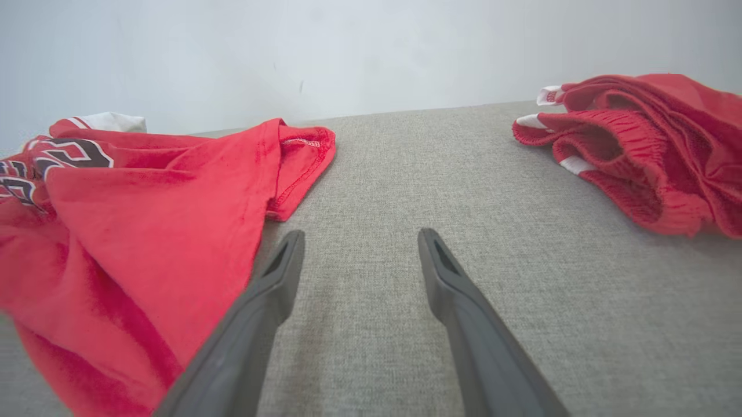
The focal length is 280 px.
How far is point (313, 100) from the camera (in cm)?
49.6
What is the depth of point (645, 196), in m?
0.146
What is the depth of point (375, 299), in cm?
13.0
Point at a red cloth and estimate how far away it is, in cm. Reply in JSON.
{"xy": [650, 126], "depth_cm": 14.0}
